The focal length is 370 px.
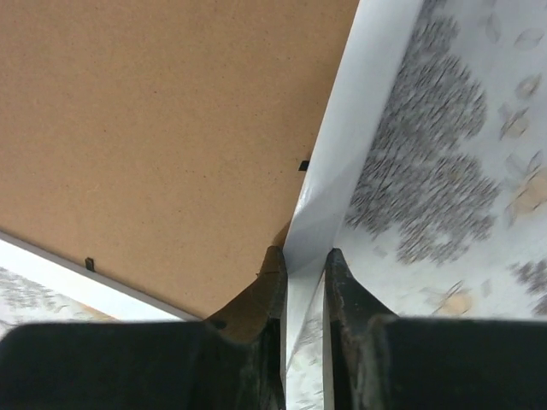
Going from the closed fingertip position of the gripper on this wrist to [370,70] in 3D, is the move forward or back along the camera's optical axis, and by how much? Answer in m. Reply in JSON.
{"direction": "back", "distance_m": 0.024}

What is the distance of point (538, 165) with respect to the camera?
12.8cm

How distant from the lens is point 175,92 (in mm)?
156

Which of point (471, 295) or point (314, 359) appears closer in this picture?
point (471, 295)

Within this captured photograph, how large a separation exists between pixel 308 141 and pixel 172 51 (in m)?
0.065

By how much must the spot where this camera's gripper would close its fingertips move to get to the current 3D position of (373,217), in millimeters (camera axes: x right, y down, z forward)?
(29, -15, 6)

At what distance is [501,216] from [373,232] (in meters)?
0.051

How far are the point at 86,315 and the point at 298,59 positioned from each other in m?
0.196

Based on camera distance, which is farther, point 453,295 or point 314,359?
point 314,359

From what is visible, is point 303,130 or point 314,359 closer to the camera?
point 303,130

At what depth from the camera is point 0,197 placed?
0.665 ft

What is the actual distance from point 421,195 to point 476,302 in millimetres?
54

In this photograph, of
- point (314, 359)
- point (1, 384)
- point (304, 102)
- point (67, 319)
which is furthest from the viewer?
point (67, 319)

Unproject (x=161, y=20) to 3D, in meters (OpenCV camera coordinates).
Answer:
(-0.043, -0.072, 0.149)

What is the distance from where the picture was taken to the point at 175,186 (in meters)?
0.167

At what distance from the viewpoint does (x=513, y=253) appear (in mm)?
140

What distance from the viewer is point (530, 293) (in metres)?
0.143

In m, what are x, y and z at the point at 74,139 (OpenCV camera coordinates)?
(-0.090, -0.030, 0.178)

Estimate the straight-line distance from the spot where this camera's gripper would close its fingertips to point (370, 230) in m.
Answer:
0.031

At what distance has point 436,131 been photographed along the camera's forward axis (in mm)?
136

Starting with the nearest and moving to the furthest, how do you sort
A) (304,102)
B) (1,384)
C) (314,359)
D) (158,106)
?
(1,384)
(304,102)
(158,106)
(314,359)

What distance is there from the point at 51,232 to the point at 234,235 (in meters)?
0.101

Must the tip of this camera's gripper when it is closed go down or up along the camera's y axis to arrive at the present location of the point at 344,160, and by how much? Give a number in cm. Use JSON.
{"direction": "up", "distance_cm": 3.6}

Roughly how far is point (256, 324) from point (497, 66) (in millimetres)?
119

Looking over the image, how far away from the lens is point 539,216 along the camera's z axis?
0.133 metres

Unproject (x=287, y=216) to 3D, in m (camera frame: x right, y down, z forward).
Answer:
(0.006, 0.005, 0.154)

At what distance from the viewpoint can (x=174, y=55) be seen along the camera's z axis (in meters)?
0.151
